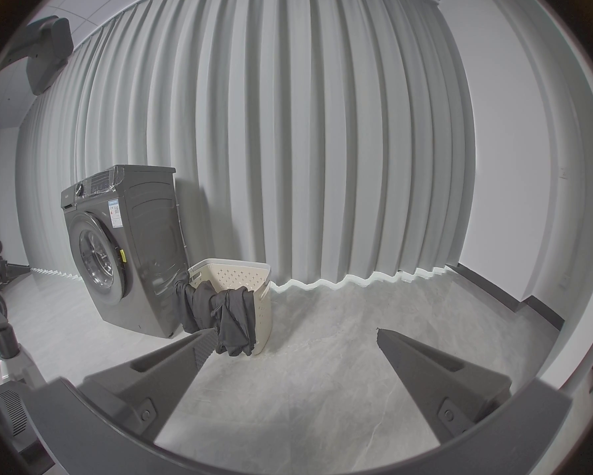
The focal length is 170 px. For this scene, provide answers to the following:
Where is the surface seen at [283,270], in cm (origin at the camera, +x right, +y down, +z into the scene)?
(-9.2, 22.7, 116.1)

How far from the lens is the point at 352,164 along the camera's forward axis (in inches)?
39.84

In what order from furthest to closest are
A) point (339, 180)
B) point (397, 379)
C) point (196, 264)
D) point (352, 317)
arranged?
point (339, 180)
point (352, 317)
point (196, 264)
point (397, 379)

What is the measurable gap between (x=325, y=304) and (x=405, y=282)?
27.78 inches

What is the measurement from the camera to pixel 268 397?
47.5cm

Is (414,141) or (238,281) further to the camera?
(414,141)

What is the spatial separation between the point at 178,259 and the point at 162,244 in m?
0.159

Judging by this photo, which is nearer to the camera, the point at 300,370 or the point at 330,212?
the point at 300,370

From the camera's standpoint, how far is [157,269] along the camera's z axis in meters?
0.676

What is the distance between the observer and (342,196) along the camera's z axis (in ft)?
3.390

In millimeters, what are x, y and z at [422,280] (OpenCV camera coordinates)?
(1039, 345, 1199)

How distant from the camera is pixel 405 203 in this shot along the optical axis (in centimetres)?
106.8

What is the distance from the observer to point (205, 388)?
0.474 m

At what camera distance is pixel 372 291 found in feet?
3.665

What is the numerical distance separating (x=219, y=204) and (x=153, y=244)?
1.569 ft

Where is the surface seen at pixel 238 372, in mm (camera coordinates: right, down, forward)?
(-237, 555, 569)

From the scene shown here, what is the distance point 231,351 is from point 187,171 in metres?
1.043

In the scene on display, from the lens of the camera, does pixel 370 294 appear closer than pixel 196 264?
No

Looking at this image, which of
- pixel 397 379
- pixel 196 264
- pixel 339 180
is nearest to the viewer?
pixel 397 379

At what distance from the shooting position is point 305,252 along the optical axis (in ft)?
3.721

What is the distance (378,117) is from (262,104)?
0.716m

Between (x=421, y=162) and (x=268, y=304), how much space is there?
4.395 feet

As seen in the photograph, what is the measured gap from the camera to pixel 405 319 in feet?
2.706
